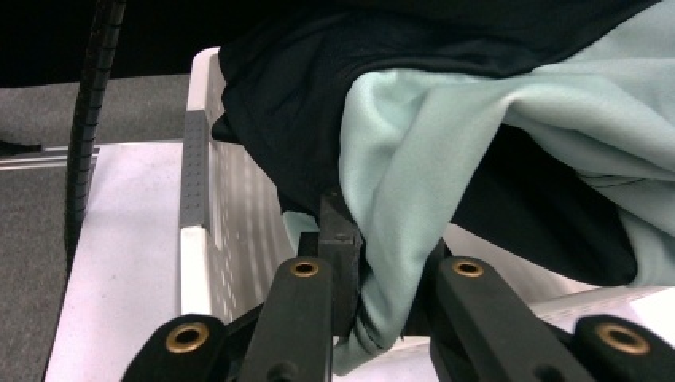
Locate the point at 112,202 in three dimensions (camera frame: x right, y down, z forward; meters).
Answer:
(-0.161, 0.009, 0.247)

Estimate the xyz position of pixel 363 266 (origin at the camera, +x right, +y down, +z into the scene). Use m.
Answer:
(0.007, 0.019, 0.086)

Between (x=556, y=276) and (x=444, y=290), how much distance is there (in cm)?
23.7

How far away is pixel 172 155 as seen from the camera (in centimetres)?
28.2

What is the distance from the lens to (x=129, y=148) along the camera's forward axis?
0.281 meters

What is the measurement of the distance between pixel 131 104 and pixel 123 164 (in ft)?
3.742

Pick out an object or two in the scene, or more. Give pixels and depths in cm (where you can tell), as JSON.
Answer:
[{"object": "mint cloth", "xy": [444, 136], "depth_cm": 7.1}, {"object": "black cloth", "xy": [319, 72]}]

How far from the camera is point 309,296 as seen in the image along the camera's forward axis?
63mm

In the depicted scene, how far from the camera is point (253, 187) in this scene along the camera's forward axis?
272 mm

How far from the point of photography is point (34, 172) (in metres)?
1.015

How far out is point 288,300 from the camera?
62 millimetres

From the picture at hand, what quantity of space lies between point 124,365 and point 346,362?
0.161 m

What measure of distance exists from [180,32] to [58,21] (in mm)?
306

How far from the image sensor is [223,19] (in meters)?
1.066

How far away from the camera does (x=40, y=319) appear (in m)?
0.775

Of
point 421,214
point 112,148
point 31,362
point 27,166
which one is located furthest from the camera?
point 27,166

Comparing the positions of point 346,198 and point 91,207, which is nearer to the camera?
point 346,198

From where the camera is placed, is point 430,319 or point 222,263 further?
point 222,263
